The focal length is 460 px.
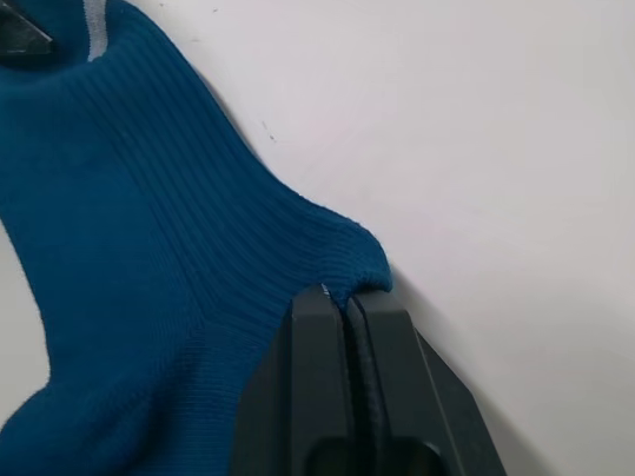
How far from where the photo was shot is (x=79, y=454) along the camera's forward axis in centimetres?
9.7

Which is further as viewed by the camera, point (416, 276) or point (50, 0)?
point (50, 0)

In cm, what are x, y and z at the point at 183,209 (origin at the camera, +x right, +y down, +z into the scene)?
(-3.9, -0.8, 13.0)

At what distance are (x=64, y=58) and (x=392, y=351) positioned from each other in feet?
0.556

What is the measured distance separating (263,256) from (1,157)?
0.347 feet

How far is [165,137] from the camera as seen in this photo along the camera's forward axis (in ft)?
0.470

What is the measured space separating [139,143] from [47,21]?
0.075 meters

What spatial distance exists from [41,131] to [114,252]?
2.37 inches

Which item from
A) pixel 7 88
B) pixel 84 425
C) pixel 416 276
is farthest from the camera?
pixel 7 88

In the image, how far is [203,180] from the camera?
5.25 inches

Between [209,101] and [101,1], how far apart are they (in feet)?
0.235

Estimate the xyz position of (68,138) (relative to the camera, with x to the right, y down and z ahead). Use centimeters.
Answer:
(-8.4, -3.3, 15.0)

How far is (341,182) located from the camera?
149 millimetres

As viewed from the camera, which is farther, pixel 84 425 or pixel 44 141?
pixel 44 141

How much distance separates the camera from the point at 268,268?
0.375ft

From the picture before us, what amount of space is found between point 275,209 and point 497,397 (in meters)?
0.075

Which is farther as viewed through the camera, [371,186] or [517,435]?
[371,186]

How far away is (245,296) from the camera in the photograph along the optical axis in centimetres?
11.3

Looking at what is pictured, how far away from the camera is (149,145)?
143mm

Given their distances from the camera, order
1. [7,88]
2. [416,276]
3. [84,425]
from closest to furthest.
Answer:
[84,425] < [416,276] < [7,88]

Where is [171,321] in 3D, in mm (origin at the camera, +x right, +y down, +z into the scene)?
(-37, 21, 114)

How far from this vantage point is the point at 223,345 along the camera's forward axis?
0.359 ft

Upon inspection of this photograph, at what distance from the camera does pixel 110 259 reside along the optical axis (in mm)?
128
